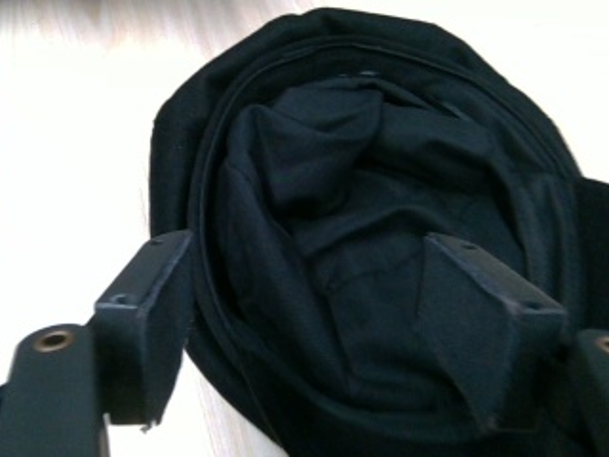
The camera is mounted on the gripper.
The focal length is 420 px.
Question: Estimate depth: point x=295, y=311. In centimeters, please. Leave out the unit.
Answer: 16.3

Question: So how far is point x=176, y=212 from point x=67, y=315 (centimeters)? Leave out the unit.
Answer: 7.8

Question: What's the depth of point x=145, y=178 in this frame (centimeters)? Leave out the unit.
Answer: 23.4

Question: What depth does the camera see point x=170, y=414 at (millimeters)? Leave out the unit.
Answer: 179

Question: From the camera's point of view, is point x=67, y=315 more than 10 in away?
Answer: No.

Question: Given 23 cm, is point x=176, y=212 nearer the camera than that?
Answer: Yes.

